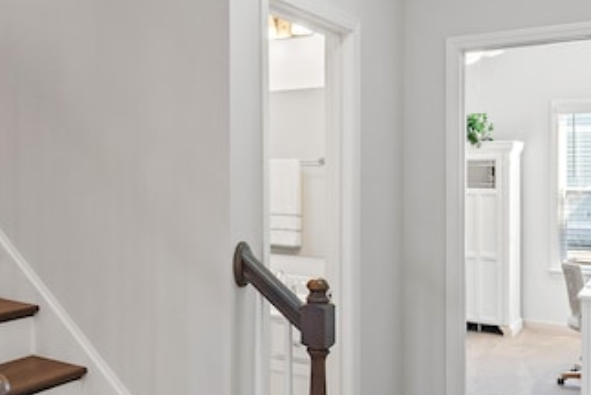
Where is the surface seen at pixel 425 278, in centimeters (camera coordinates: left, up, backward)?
(-64, -41, -358)

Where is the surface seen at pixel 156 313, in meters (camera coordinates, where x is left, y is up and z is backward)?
(0.48, -0.40, -2.34)

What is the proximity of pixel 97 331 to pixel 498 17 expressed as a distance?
7.75 feet

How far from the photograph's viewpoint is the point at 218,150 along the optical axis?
7.15 feet

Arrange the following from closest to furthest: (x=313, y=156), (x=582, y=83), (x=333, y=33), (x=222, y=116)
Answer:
(x=222, y=116), (x=333, y=33), (x=313, y=156), (x=582, y=83)

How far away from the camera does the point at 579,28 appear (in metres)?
3.28

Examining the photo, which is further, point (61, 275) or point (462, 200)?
point (462, 200)

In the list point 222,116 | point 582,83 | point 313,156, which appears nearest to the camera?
point 222,116

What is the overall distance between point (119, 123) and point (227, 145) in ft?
1.52

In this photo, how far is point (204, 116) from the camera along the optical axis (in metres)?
2.20

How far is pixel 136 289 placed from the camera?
7.77 ft

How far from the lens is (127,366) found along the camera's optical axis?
2.40 metres

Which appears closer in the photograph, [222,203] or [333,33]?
[222,203]

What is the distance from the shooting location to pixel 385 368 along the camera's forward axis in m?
3.41

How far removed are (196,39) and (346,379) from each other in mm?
1639

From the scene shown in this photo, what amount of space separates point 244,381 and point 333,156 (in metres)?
1.15

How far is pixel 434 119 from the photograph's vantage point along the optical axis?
3.55 m

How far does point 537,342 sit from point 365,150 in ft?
13.5

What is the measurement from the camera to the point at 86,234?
2455mm

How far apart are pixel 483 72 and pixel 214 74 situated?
5.55 metres

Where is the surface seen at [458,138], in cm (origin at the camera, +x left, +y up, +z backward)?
(-79, 29, -353)

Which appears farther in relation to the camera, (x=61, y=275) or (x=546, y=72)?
(x=546, y=72)

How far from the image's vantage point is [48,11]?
251 cm
